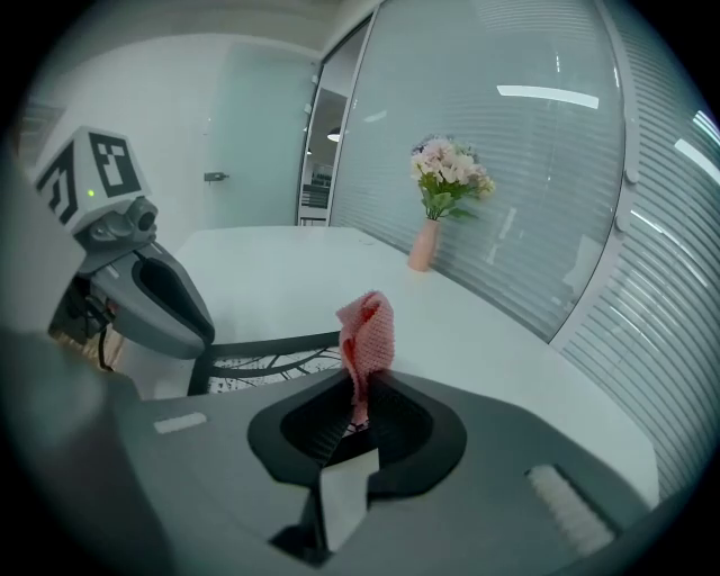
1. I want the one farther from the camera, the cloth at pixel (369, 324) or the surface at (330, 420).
the cloth at pixel (369, 324)
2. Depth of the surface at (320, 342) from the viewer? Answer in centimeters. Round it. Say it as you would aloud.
sixteen centimetres
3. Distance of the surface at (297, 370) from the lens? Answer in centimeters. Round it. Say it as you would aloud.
thirteen centimetres
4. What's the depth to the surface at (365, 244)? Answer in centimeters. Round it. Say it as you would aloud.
fifty-two centimetres
